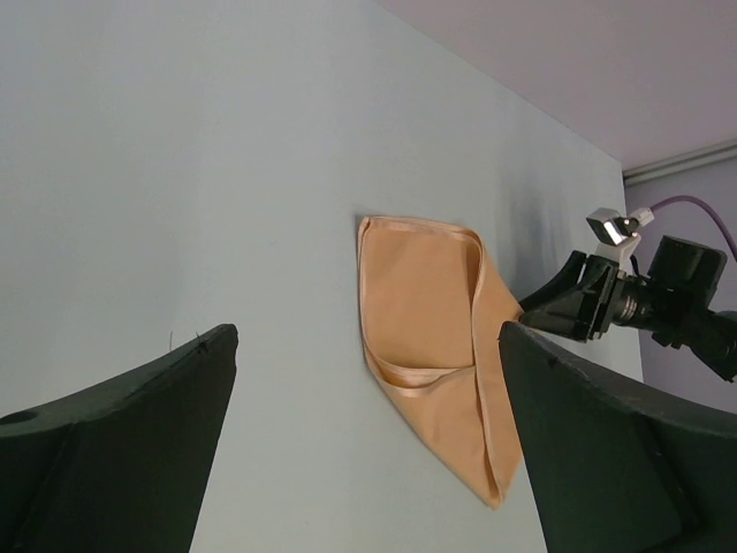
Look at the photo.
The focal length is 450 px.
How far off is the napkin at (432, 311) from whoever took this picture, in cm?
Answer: 46.2 centimetres
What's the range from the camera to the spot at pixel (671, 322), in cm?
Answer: 50.2 centimetres
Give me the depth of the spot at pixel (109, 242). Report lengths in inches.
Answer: 11.2 inches
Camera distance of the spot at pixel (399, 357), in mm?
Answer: 425 millimetres
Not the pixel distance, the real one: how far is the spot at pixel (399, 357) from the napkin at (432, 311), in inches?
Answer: 2.6 inches
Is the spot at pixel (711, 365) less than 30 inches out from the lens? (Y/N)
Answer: Y
